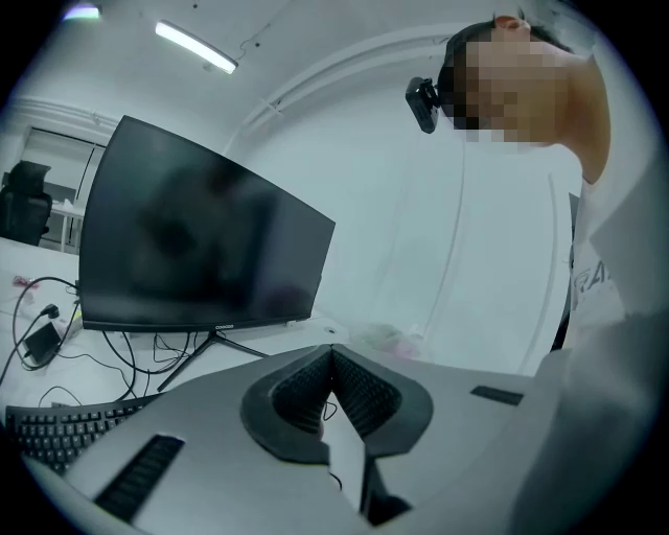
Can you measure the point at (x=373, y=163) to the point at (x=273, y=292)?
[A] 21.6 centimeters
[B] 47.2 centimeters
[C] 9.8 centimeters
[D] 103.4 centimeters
D
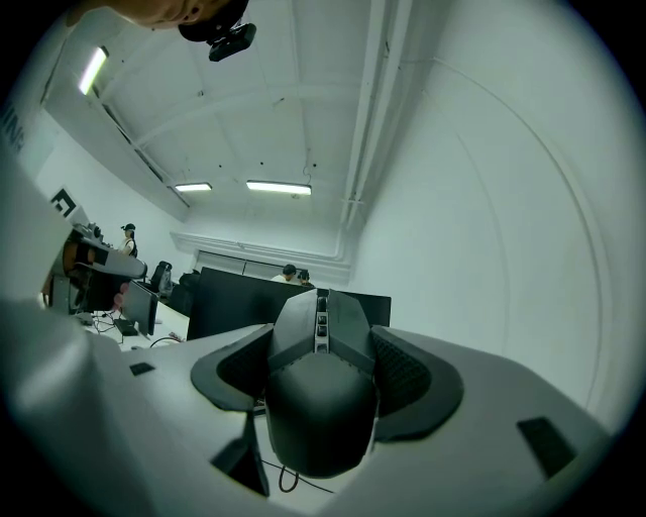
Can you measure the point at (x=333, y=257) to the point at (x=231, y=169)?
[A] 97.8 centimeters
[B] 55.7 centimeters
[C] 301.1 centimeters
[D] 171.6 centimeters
C
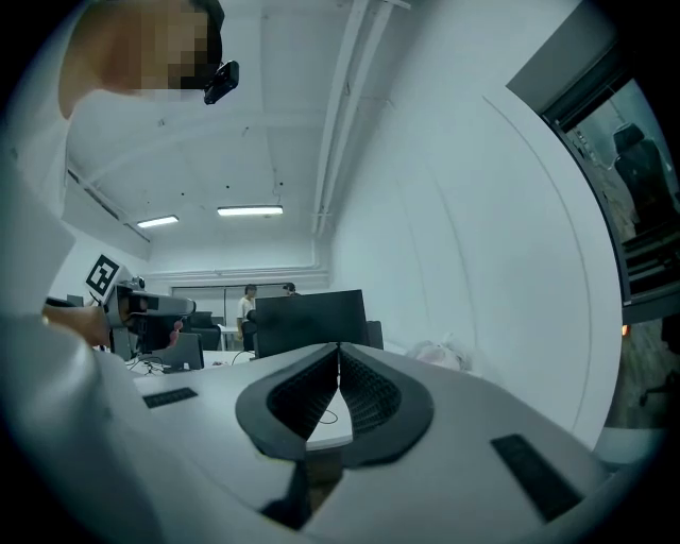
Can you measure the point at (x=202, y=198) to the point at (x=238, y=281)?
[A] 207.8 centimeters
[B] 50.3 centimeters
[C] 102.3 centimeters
A
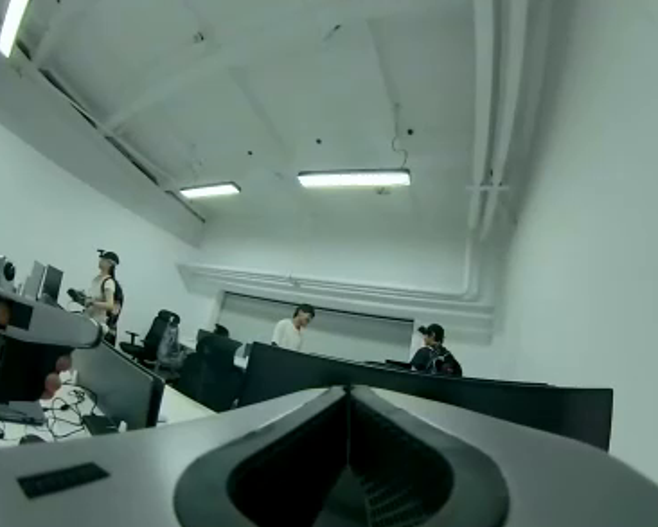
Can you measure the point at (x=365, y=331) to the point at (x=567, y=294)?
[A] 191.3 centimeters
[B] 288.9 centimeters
B
